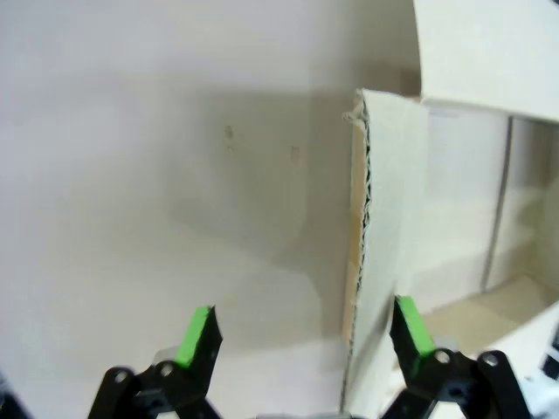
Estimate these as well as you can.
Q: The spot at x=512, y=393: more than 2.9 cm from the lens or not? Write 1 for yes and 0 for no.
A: 1
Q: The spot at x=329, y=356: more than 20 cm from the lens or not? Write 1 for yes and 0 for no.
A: 1
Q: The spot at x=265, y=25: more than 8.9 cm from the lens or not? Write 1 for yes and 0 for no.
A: 1
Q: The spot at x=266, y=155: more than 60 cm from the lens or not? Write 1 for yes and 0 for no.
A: 0
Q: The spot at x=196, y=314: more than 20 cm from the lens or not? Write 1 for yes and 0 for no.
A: 0
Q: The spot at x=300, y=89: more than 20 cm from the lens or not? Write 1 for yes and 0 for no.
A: 1
